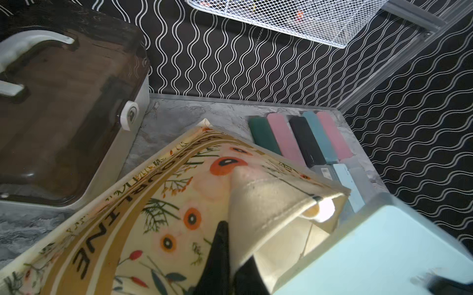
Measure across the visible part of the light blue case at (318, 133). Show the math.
Real span ≈ 22.9 cm
Opposite edges: (307, 111), (334, 163)
Apparent span = √((334 − 307)² + (163 − 111)²) = 59 px
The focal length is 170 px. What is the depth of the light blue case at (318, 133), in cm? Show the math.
Depth = focal length × real span ÷ apparent span = 170 × 22.9 ÷ 59 = 66.0 cm
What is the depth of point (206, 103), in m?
0.585
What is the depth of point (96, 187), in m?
0.279
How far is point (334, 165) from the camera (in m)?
0.625
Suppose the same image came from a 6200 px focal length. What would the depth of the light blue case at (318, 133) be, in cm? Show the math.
Depth = focal length × real span ÷ apparent span = 6200 × 22.9 ÷ 59 = 2406.4 cm
